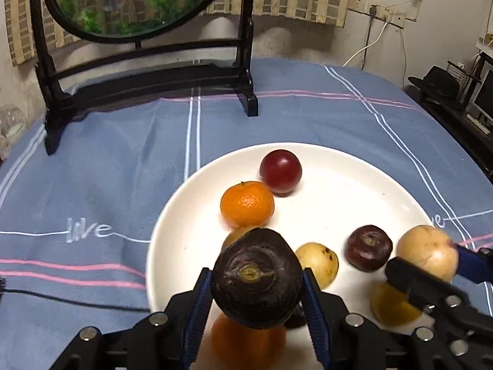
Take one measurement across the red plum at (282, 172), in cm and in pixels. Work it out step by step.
Real size ≈ 4.0 cm
Edges: (265, 155), (296, 186)
Size in pixels = √((296 − 265)² + (186 − 155)²) = 44 px
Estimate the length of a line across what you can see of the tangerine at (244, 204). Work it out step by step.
Real size ≈ 4.3 cm
Edges: (219, 207), (274, 201)
Size in pixels = √((274 − 219)² + (207 − 201)²) = 55 px
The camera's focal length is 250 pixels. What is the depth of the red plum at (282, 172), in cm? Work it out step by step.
Depth = focal length × real size ÷ size in pixels = 250 × 4.0 ÷ 44 = 22.7 cm
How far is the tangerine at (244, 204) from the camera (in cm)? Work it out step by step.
Depth = focal length × real size ÷ size in pixels = 250 × 4.3 ÷ 55 = 19.5 cm
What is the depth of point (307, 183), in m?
0.252
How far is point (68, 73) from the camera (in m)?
0.261
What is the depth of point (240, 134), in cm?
32.2
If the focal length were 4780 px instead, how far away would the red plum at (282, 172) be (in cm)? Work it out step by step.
Depth = focal length × real size ÷ size in pixels = 4780 × 4.0 ÷ 44 = 434.5 cm
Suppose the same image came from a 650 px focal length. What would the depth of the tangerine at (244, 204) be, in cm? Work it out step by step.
Depth = focal length × real size ÷ size in pixels = 650 × 4.3 ÷ 55 = 50.8 cm
